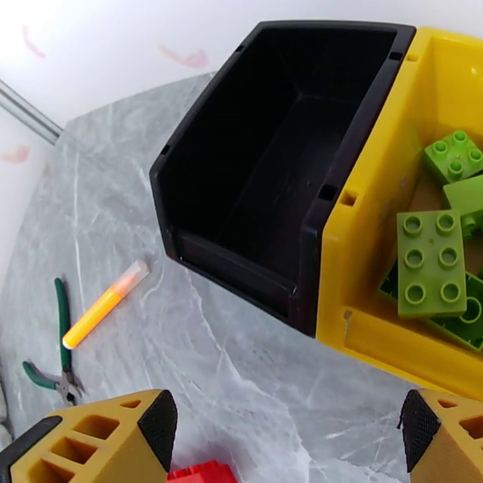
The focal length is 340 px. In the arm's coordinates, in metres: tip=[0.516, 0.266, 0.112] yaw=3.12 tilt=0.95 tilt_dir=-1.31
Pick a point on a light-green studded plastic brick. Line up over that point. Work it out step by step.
Light-green studded plastic brick: pixel (430, 237)
Where the gripper would land: (354, 396)
Offset right in the picture ≈ 0.049 m
Offset up in the picture ≈ 0.069 m
Picture right, in the arm's axes = (cos(yaw), sin(yaw)) = (cos(3.12), sin(3.12)) = (-1.000, 0.022)
Picture up, in the arm's axes = (-sin(yaw), cos(yaw)) = (-0.022, -1.000)
Move = offset right × picture right + offset up × picture up = 0.049 × (-1.000, 0.022) + 0.069 × (-0.022, -1.000) = (-0.051, -0.068) m
Goal = tip + move = (0.516, 0.266) + (-0.051, -0.068) = (0.465, 0.198) m
Length of the move = √((-0.051)² + (-0.068)²) = 0.085 m
Already lined up (within 0.02 m)? 0.085 ≥ 0.02, so no
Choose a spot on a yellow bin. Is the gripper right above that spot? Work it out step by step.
Yellow bin: pixel (457, 81)
Where the gripper would land: (354, 396)
Offset right in the picture ≈ 0.091 m
Offset up in the picture ≈ 0.166 m
Picture right, in the arm's axes = (cos(yaw), sin(yaw)) = (cos(3.12), sin(3.12)) = (-1.000, 0.022)
Picture up, in the arm's axes = (-sin(yaw), cos(yaw)) = (-0.022, -1.000)
Move = offset right × picture right + offset up × picture up = 0.091 × (-1.000, 0.022) + 0.166 × (-0.022, -1.000) = (-0.095, -0.164) m
Goal = tip + move = (0.516, 0.266) + (-0.095, -0.164) = (0.421, 0.102) m
Length of the move = √((-0.095)² + (-0.164)²) = 0.190 m
Lined up (within 0.02 m)? 0.190 ≥ 0.02, so no
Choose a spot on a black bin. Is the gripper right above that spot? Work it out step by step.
Black bin: pixel (249, 175)
Where the gripper would land: (354, 396)
Offset right in the picture ≈ -0.068 m
Offset up in the picture ≈ 0.161 m
Picture right, in the arm's axes = (cos(yaw), sin(yaw)) = (cos(3.12), sin(3.12)) = (-1.000, 0.022)
Picture up, in the arm's axes = (-sin(yaw), cos(yaw)) = (-0.022, -1.000)
Move = offset right × picture right + offset up × picture up = -0.068 × (-1.000, 0.022) + 0.161 × (-0.022, -1.000) = (0.064, -0.162) m
Goal = tip + move = (0.516, 0.266) + (0.064, -0.162) = (0.580, 0.104) m
Length of the move = √(0.064² + (-0.162)²) = 0.174 m
Lined up (within 0.02 m)? 0.174 ≥ 0.02, so no
